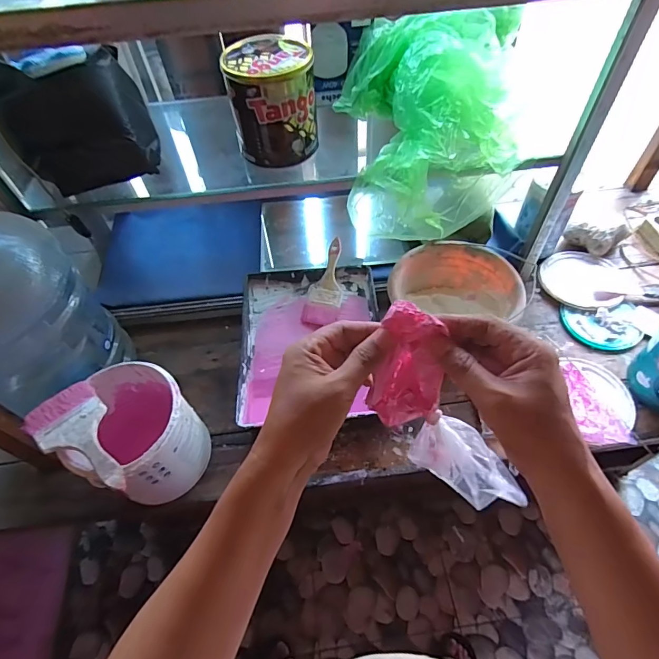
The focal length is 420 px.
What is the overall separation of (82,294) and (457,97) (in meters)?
0.688

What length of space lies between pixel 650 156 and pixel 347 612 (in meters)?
1.529

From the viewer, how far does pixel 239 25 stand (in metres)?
0.532

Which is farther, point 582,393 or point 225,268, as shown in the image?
point 225,268

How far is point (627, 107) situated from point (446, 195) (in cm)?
76.3

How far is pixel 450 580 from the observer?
129.2 centimetres

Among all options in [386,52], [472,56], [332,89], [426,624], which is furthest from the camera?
[426,624]

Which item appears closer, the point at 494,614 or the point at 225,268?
the point at 225,268

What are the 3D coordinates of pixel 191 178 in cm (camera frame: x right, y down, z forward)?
(-42.8, -46.8, 131.6)

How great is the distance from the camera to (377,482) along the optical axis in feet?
4.622

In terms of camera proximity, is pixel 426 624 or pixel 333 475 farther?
pixel 426 624

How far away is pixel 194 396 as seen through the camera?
2.856 ft

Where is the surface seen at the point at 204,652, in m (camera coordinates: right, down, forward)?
(-0.089, 0.231, 0.302)

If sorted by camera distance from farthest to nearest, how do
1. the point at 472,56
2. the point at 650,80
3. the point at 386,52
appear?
the point at 650,80 > the point at 386,52 > the point at 472,56

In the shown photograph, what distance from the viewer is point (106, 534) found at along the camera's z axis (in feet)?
4.722

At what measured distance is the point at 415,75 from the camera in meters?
0.674

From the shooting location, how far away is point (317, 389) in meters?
0.307

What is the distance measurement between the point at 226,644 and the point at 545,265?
1.007m

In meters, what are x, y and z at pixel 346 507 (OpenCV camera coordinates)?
(0.055, 0.592, 1.406)

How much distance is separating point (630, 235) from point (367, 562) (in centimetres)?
118.8

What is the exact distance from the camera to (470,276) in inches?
35.31

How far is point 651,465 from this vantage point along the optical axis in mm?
1478

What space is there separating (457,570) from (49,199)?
4.679 feet
